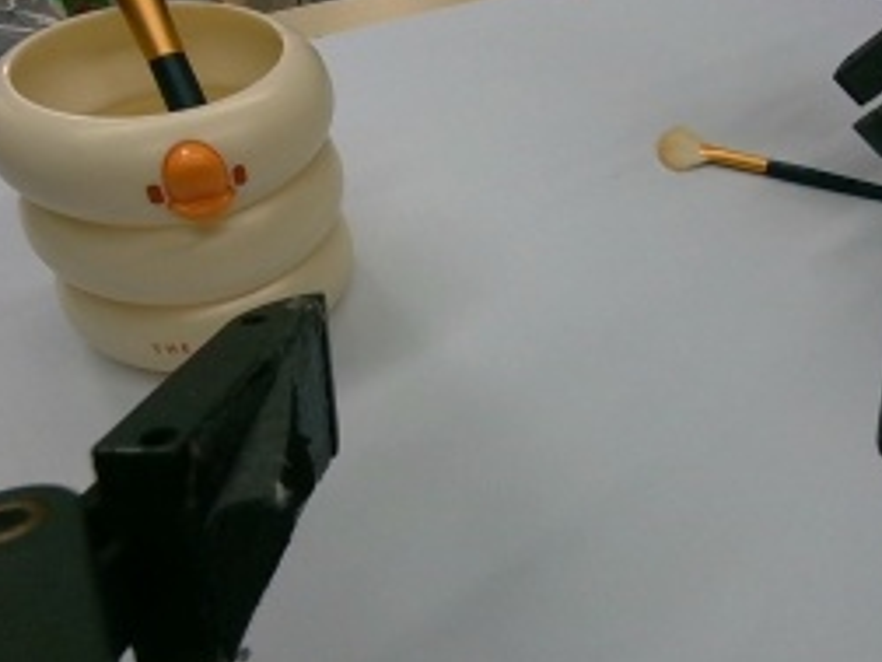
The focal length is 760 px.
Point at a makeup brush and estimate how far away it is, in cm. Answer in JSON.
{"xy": [687, 152], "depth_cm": 39.2}
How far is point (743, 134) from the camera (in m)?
0.417
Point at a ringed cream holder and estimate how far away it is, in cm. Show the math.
Location: (180, 204)
Opposite edges: (24, 230), (331, 112)
Apparent size = sqrt((331 - 24)^2 + (230 - 112)^2) = 329 px
Physical size ≈ 9.9 cm
Depth = focal length * physical size / apparent size = 760 * 9.9 / 329 = 22.9 cm
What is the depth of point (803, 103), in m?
0.448
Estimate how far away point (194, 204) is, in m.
0.210
